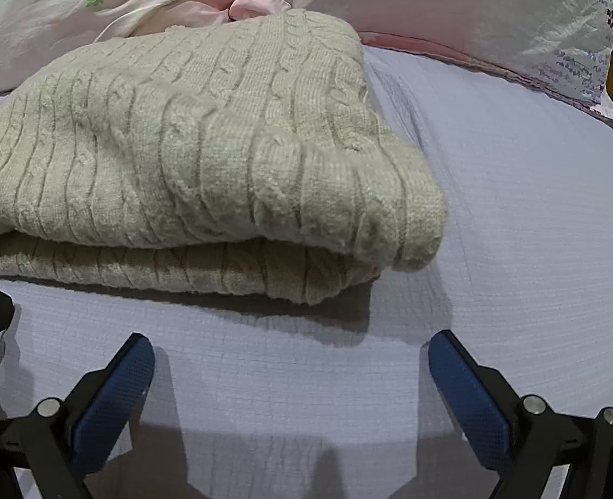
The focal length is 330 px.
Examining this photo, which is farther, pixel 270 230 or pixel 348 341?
pixel 348 341

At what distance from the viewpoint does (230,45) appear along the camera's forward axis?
0.445 feet

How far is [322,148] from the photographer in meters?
0.090

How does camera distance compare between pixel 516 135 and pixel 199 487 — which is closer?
pixel 199 487

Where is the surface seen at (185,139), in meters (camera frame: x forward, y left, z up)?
(0.085, 0.034, 0.031)

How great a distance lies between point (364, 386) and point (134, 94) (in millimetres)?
124

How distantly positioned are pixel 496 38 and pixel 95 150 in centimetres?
34.1

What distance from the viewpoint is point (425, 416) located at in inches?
3.72

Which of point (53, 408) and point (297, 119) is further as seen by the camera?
point (297, 119)

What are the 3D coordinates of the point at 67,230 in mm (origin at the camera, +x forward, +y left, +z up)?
(96, 86, 7)

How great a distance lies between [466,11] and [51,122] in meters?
0.325

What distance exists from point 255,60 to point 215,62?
17 millimetres

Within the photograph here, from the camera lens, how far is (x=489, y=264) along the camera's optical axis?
0.127 meters

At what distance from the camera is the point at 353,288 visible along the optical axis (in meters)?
0.122

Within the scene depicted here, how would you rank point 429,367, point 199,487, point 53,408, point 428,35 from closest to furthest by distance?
point 53,408 < point 199,487 < point 429,367 < point 428,35

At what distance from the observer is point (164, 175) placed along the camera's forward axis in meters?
0.087

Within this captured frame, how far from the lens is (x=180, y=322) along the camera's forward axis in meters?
0.111

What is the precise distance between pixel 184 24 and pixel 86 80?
0.680 ft

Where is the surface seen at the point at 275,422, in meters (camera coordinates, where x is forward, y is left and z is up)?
(0.093, 0.009, -0.054)

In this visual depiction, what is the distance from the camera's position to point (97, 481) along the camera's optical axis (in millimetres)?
74

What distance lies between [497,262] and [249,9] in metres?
0.291

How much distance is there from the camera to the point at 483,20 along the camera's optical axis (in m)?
0.221

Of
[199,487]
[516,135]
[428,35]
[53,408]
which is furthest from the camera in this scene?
[428,35]
